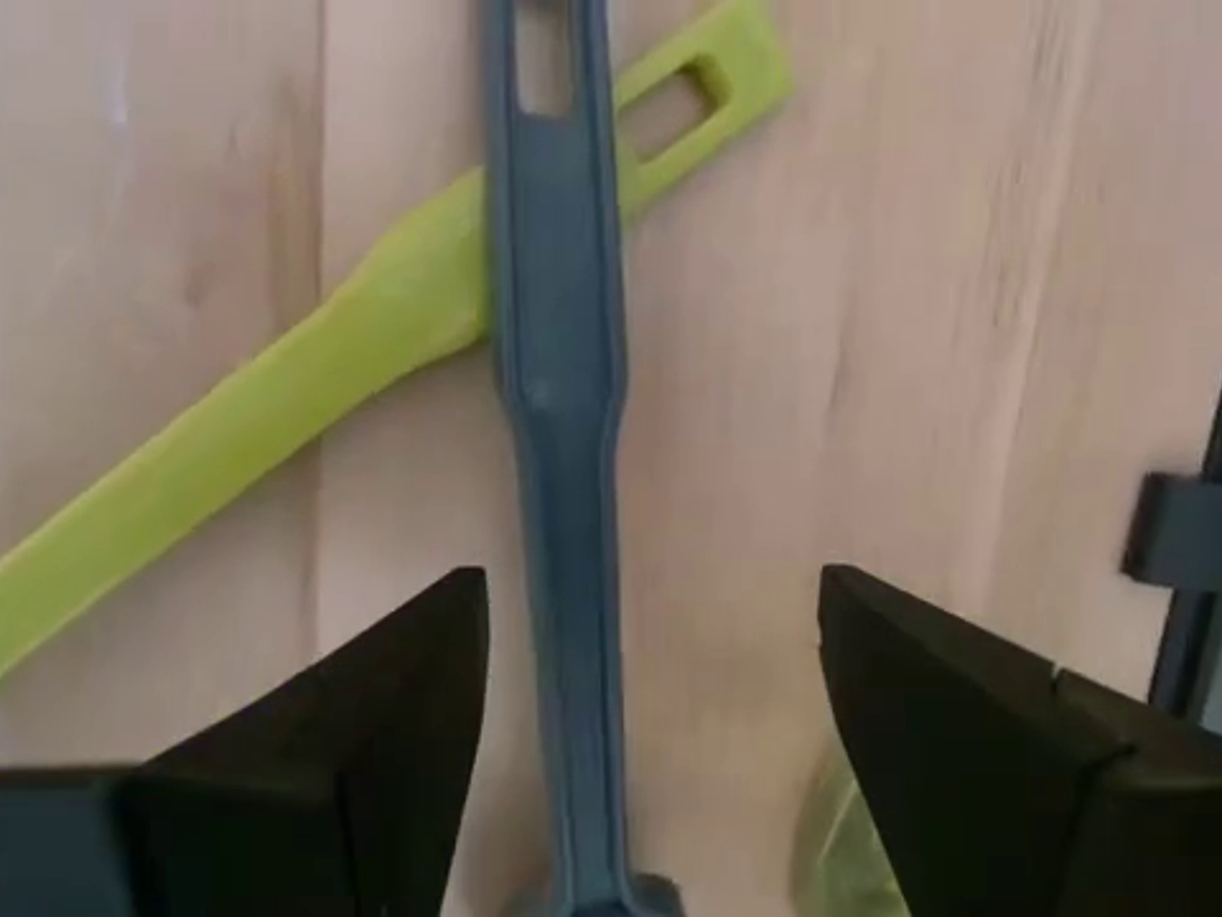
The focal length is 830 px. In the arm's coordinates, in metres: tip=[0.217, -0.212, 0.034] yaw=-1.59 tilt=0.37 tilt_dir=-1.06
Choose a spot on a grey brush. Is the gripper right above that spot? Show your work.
Grey brush: at (558, 383)
Spot straight below the gripper: (595, 558)
Error right in the picture ≈ -0.007 m
Error up in the picture ≈ 0.029 m
Picture right, in the arm's axes = (cos(yaw), sin(yaw)) = (cos(-1.59), sin(-1.59)) = (-0.019, -1.000)
Picture up, in the arm's axes = (-sin(yaw), cos(yaw)) = (1.000, -0.019)
Move = error right × picture right + error up × picture up = -0.007 × (-0.019, -1.000) + 0.029 × (1.000, -0.019) = (0.029, 0.006) m
New position = tip + move = (0.217, -0.212) + (0.029, 0.006) = (0.246, -0.206) m
Length of the move = √(0.029² + 0.006²) = 0.030 m
Lined up (within 0.02 m)? 0.030 ≥ 0.02, so no
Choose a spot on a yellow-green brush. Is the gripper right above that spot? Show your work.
Yellow-green brush: at (222, 436)
Spot straight below the gripper: (595, 558)
Error right in the picture ≈ -0.055 m
Error up in the picture ≈ 0.022 m
Picture right, in the arm's axes = (cos(yaw), sin(yaw)) = (cos(-1.59), sin(-1.59)) = (-0.019, -1.000)
Picture up, in the arm's axes = (-sin(yaw), cos(yaw)) = (1.000, -0.019)
Move = error right × picture right + error up × picture up = -0.055 × (-0.019, -1.000) + 0.022 × (1.000, -0.019) = (0.023, 0.055) m
New position = tip + move = (0.217, -0.212) + (0.023, 0.055) = (0.240, -0.157) m
Length of the move = √(0.023² + 0.055²) = 0.060 m
Lined up (within 0.02 m)? 0.060 ≥ 0.02, so no
